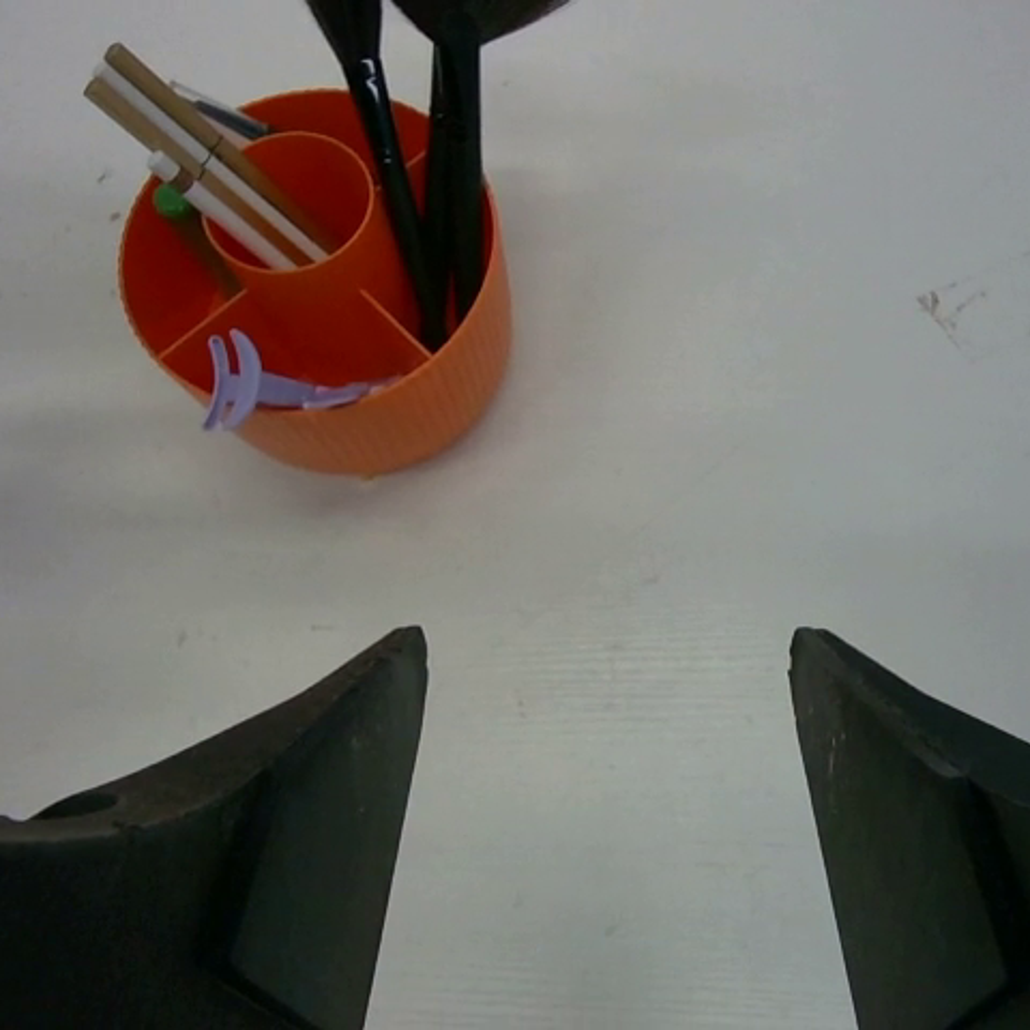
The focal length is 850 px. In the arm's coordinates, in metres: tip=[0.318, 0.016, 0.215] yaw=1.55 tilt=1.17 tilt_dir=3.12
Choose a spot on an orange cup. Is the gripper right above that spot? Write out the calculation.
Orange cup: at (331, 322)
Spot straight below the gripper: (608, 747)
Error right in the image ≈ -0.106 m
Error up in the image ≈ 0.153 m
Image right, in the arm's axes = (cos(yaw), sin(yaw)) = (cos(1.55), sin(1.55)) = (0.021, 1.000)
Image up, in the arm's axes = (-sin(yaw), cos(yaw)) = (-1.000, 0.021)
Move = error right × image right + error up × image up = -0.106 × (0.021, 1.000) + 0.153 × (-1.000, 0.021) = (-0.155, -0.103) m
Goal = tip + move = (0.318, 0.016) + (-0.155, -0.103) = (0.163, -0.087) m
Length of the move = √((-0.155)² + (-0.103)²) = 0.186 m
Lined up (within 0.02 m)? 0.186 ≥ 0.02, so no
